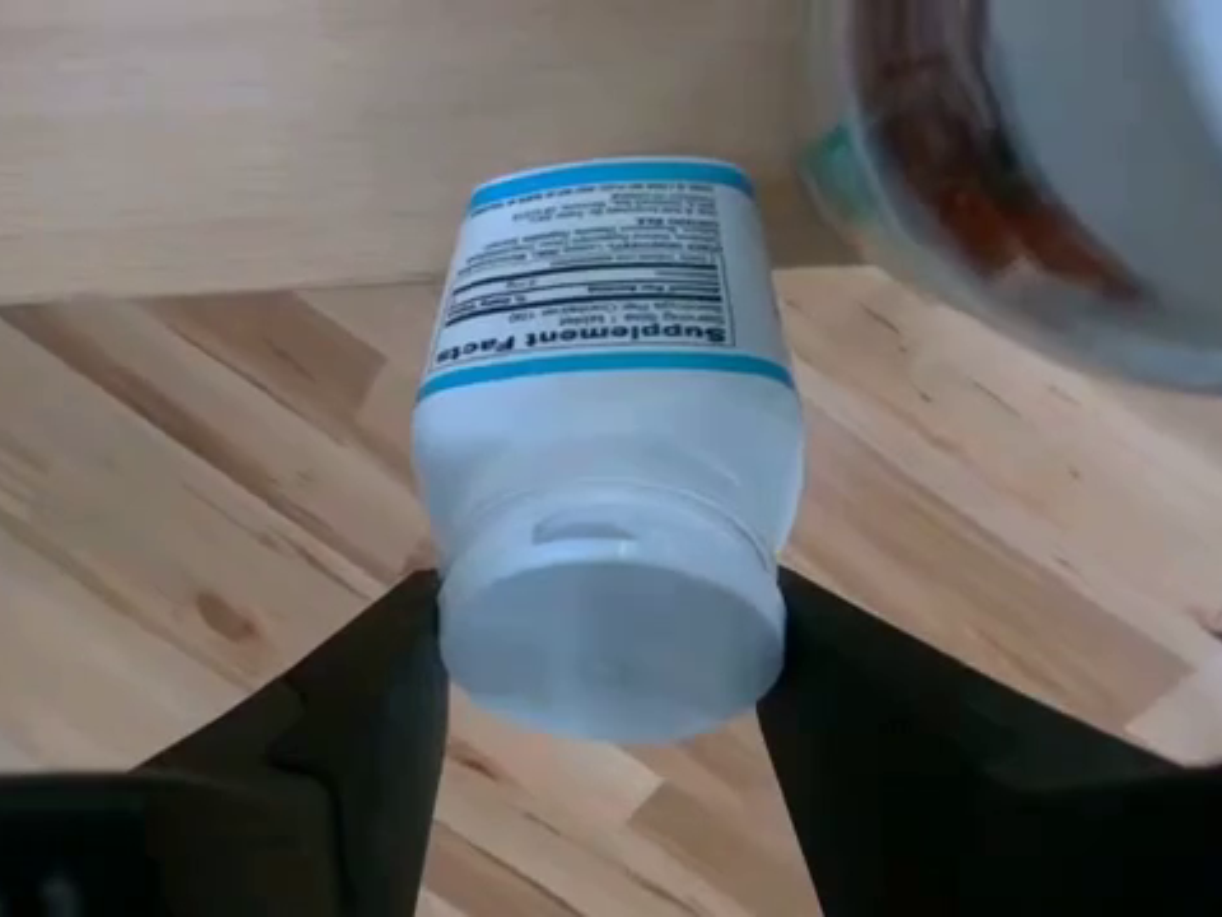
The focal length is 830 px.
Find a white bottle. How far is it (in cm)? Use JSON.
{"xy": [602, 447], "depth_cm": 8.6}
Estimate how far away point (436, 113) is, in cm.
15.6
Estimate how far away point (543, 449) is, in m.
0.088
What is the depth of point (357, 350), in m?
0.328
